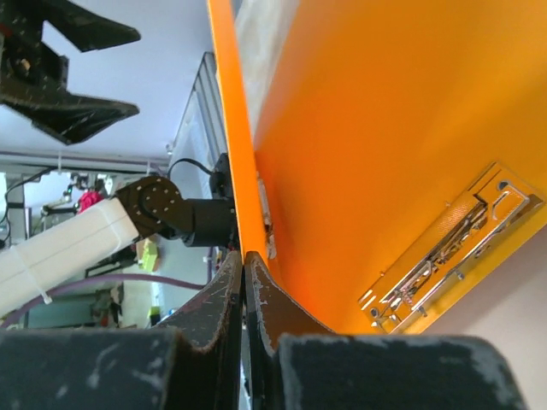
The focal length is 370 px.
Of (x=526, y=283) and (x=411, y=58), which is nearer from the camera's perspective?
(x=526, y=283)

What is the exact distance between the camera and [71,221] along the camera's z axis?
1.245 feet

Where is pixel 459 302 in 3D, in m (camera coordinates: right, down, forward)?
(0.108, 0.057, 0.219)

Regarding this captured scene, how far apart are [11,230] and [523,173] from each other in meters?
0.888

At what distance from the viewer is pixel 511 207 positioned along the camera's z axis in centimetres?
19.1

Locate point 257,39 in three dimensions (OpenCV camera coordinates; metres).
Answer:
(-0.020, -0.202, 0.452)

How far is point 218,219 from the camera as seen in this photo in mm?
459

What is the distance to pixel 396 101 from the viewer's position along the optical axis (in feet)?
0.851

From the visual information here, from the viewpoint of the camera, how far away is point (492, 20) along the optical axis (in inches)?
8.02

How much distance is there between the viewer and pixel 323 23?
0.336 meters

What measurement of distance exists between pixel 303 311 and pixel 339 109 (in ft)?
0.831

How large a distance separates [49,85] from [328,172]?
0.287 m

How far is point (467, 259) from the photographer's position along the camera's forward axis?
21.0 cm

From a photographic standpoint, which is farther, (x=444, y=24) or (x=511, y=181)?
(x=444, y=24)

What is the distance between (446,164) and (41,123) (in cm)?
34.0

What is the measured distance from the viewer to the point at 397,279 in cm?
25.1

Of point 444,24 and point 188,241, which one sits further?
point 188,241

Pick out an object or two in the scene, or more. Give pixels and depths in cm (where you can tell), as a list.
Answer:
- raised orange cover [234,128]
- metal clip [448,248]: 22.0 cm
